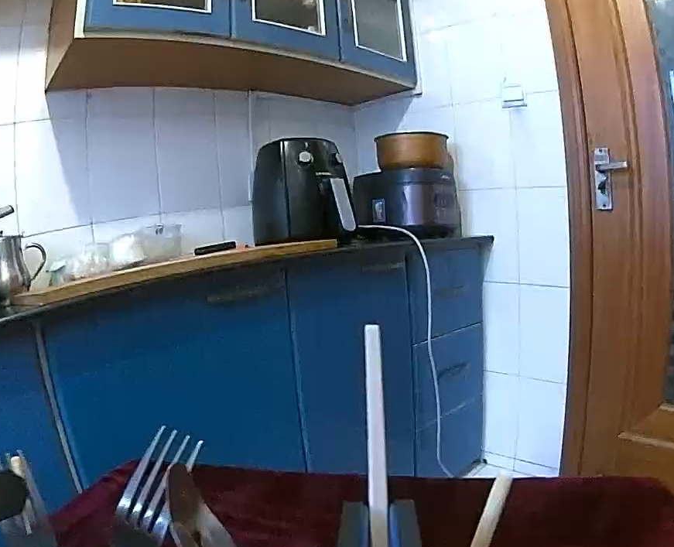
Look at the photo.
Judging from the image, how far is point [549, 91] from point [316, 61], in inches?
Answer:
~26.2 in
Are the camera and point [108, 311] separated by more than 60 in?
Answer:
No
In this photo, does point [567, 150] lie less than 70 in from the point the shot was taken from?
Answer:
Yes
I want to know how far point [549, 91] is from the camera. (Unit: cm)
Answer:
~124.4 cm
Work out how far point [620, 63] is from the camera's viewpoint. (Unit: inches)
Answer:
~42.4 in
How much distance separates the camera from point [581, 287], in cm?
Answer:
~123.5 cm
